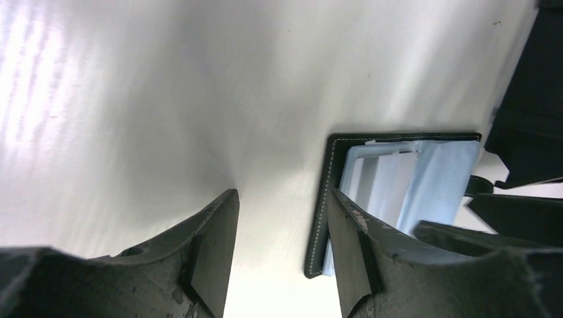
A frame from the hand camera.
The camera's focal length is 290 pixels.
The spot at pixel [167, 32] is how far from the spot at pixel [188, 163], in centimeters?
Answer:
About 5.7 cm.
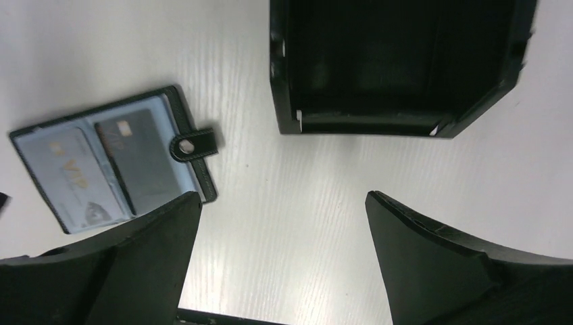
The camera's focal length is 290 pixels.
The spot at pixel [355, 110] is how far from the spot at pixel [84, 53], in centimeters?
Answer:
About 21.1 cm.
